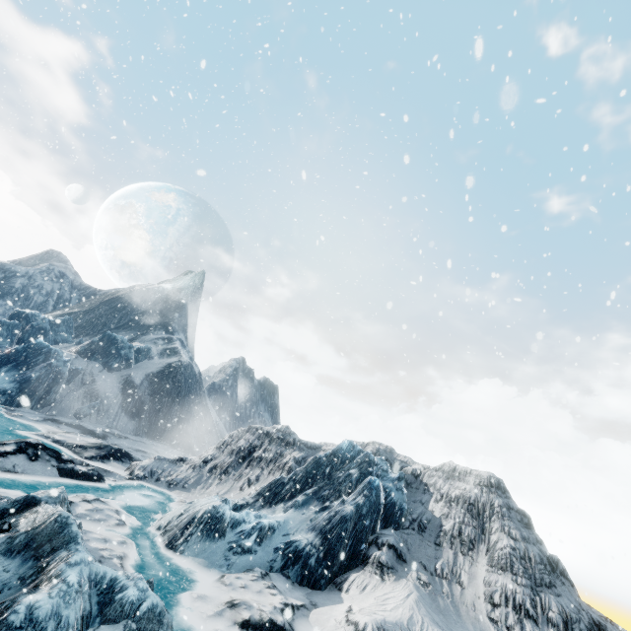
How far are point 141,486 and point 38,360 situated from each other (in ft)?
77.4

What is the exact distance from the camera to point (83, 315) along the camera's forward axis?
5159cm

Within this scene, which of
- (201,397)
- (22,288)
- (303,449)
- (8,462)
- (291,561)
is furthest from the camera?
(22,288)

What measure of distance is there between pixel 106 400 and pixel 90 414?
250cm

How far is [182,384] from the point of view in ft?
137

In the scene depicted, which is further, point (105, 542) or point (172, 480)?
point (172, 480)

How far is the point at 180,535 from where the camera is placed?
9797 millimetres

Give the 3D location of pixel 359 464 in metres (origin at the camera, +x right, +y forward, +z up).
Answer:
(2.21, 15.88, -7.52)

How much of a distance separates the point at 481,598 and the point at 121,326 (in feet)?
189

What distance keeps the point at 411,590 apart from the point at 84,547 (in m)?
9.42

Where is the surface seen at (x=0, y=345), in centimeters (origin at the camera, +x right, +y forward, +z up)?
(-3772, 3778, -360)

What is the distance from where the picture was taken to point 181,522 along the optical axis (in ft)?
34.6

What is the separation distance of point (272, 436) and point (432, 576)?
1223 centimetres

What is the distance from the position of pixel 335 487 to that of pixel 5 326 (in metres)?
47.4

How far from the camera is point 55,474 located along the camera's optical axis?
1259 centimetres

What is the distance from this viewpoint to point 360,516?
1244 cm

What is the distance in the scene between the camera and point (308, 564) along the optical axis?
34.3ft

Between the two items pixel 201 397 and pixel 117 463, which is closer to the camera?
pixel 117 463

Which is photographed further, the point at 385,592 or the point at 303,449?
the point at 303,449

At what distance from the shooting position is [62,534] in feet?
19.8

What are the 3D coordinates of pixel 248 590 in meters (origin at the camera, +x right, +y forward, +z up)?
(-1.77, 8.41, -7.32)

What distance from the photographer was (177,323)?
5725cm

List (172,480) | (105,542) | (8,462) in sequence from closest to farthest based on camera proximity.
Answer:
(105,542)
(8,462)
(172,480)
